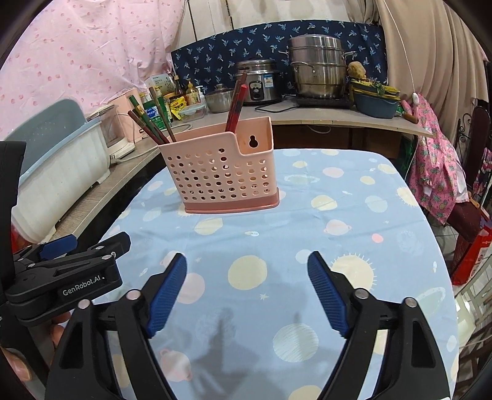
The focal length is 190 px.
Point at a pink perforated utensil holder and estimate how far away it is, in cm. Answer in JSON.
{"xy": [222, 172], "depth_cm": 29.7}
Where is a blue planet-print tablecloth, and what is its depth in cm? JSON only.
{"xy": [338, 215], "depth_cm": 28.8}
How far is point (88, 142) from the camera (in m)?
0.363
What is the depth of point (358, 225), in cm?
26.4
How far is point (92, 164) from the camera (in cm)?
39.2
